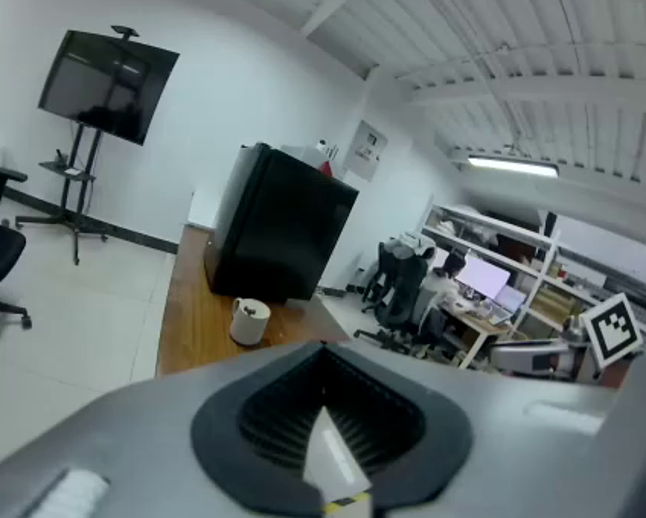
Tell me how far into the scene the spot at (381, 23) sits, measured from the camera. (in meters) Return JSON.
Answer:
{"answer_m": 1.49}
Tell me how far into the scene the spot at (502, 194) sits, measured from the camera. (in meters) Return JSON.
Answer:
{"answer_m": 3.34}
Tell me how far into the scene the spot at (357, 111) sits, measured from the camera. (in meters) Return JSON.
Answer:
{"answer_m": 2.31}
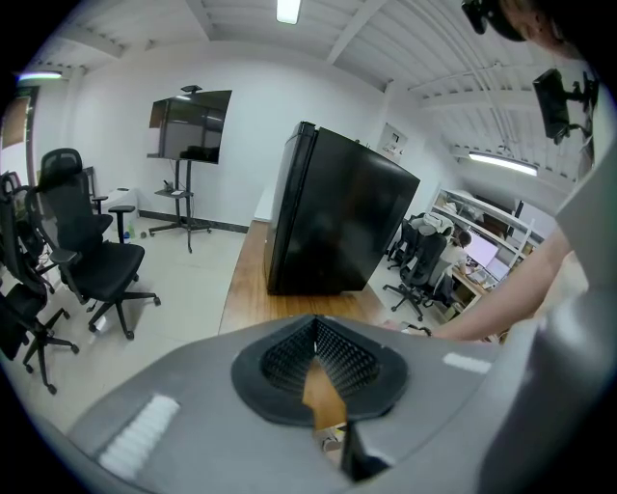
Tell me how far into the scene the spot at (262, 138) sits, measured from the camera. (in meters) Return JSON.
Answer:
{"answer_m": 1.55}
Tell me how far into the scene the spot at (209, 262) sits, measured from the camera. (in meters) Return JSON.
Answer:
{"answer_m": 1.41}
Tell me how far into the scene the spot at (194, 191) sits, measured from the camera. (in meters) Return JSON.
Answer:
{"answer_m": 1.65}
